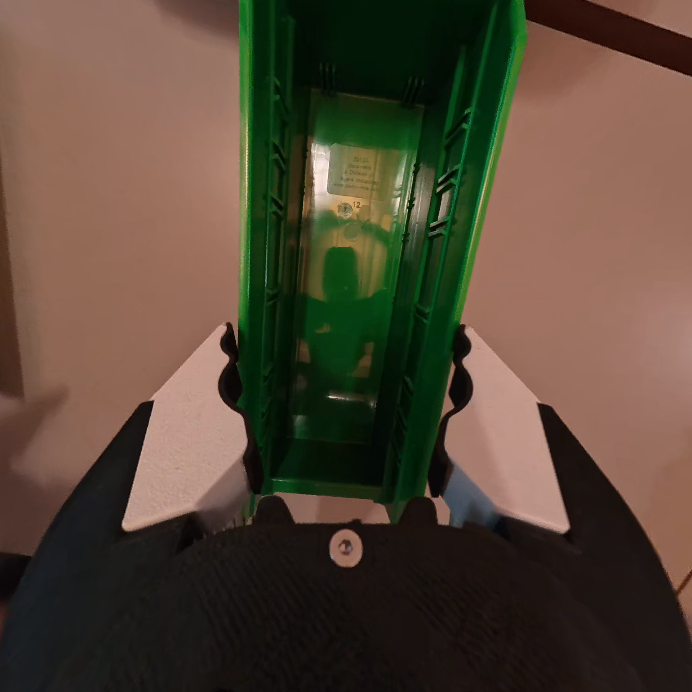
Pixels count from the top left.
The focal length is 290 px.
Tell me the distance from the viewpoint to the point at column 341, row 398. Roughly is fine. roughly 9 inches
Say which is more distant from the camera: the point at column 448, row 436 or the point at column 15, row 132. the point at column 15, row 132
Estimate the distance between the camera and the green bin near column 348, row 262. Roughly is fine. roughly 8 inches
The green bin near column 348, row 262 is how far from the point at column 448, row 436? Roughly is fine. roughly 6 inches
